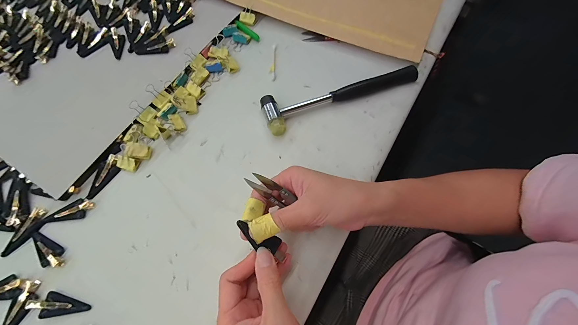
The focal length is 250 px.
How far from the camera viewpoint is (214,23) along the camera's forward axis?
429mm

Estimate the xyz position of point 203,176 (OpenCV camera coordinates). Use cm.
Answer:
(-11.6, 1.9, 33.3)

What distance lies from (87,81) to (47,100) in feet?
0.190

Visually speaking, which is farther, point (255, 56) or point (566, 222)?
point (255, 56)

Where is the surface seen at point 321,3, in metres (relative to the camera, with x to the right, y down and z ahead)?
(0.070, -0.340, 0.531)

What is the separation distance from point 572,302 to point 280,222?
0.215 metres

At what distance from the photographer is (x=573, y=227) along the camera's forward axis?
0.222m

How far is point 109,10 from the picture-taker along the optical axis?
17.04 inches

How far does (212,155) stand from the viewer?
1.126 ft

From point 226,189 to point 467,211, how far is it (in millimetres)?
285

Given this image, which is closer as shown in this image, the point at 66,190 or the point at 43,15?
the point at 66,190

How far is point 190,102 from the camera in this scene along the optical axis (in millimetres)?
363

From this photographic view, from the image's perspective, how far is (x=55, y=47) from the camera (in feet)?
1.309

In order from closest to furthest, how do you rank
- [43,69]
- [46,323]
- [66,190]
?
[46,323] → [66,190] → [43,69]

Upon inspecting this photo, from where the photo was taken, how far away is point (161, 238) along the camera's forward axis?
0.991 feet

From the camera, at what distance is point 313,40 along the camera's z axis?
0.418 metres

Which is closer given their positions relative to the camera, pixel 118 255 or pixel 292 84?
pixel 118 255

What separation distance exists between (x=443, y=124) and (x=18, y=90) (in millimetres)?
1728

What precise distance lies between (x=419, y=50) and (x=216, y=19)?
1.137ft

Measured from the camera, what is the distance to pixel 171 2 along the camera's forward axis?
439 mm

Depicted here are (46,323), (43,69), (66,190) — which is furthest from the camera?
(43,69)

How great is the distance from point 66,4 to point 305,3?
1.462 feet

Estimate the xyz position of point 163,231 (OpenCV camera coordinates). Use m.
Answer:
(-0.155, 0.085, 0.306)
